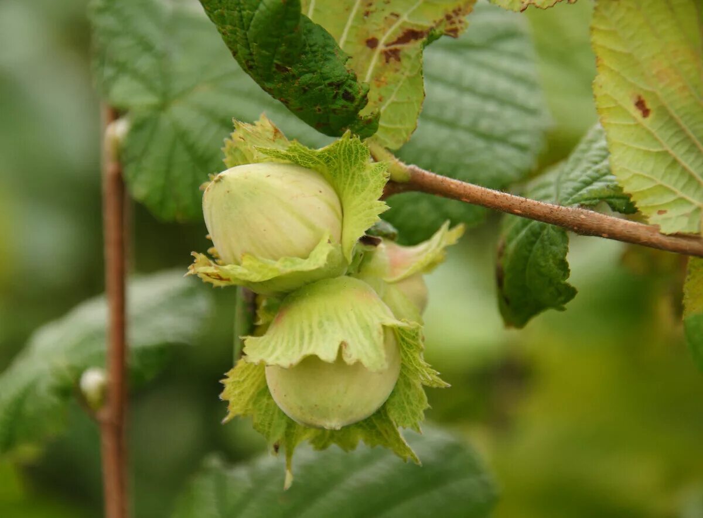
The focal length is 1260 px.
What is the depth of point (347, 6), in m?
0.16
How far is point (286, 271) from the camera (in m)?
0.15
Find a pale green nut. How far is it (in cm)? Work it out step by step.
Position in the image: (270, 212)
Edges: (202, 212), (340, 211)
Apparent size = √((340 - 202)² + (212 - 211)²) = 138 px
True size ≈ 1.7 cm
Distance from the camera = focal length × true size / apparent size = 1260 × 1.7 / 138 = 15.5 cm
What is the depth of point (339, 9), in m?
0.16
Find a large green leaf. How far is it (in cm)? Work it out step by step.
Position in the image: (348, 486)
Edges: (183, 494), (489, 477)
Apparent size = √((489 - 183)² + (494 - 477)²) = 306 px
True size ≈ 5.7 cm
Distance from the camera = focal length × true size / apparent size = 1260 × 5.7 / 306 = 23.5 cm
